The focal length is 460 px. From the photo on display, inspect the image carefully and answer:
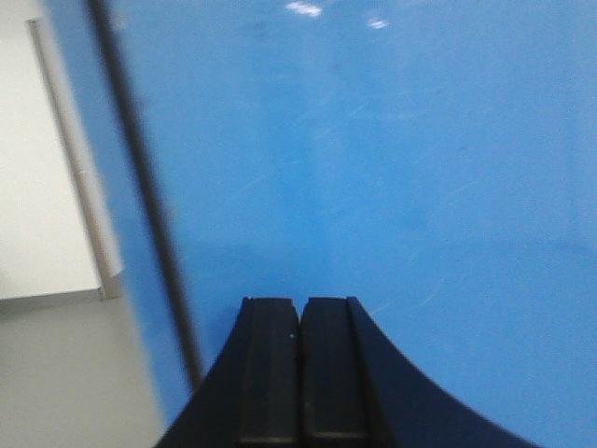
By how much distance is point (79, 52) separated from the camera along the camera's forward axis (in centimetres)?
13.4

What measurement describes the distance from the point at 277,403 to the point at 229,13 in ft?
0.36

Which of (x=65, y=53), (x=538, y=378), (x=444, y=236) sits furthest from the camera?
(x=538, y=378)

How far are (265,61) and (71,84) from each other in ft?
0.19

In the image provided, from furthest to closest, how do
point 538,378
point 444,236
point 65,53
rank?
point 538,378, point 444,236, point 65,53

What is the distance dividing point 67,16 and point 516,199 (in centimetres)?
14.7

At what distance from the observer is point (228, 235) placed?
0.15 m

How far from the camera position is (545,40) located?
0.14 metres

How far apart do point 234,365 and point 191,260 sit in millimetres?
70

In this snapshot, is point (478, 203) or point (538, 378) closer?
point (478, 203)

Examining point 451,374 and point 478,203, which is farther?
point 451,374

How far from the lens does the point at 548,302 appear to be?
167mm

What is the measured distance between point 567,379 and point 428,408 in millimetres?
140

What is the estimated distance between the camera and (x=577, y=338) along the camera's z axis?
6.79 inches

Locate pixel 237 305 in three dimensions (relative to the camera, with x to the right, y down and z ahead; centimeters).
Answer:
(-2.1, 3.3, 15.7)

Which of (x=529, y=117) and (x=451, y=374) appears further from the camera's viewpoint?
(x=451, y=374)

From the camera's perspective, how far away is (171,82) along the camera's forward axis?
0.456 feet

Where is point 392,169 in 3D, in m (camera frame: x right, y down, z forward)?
(0.030, -0.012, 0.146)

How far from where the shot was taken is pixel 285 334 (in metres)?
0.10

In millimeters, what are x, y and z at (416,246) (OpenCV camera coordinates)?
(40, 13, 154)

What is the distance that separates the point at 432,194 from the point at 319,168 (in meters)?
0.04

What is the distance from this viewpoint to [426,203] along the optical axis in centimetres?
15.0

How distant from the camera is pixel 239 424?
7.0cm
